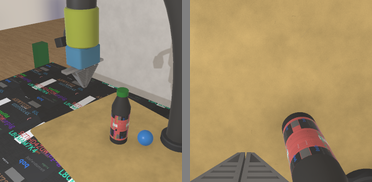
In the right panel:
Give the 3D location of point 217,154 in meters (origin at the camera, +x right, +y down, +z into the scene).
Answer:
(-0.098, 0.097, 0.288)

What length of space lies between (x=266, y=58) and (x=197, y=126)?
5.52 inches

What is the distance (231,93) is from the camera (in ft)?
0.852

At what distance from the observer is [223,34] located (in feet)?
0.768

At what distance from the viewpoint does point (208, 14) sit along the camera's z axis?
8.86 inches

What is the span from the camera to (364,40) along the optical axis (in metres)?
0.255

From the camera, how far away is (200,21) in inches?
8.92

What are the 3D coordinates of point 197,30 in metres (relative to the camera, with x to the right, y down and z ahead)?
(-0.103, -0.074, 0.229)

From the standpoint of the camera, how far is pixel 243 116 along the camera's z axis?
0.272m

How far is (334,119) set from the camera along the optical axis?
0.288m

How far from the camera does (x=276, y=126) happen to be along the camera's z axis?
28.2 cm

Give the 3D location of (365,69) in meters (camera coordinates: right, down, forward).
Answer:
(0.112, -0.028, 0.269)

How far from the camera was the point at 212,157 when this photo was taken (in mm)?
289
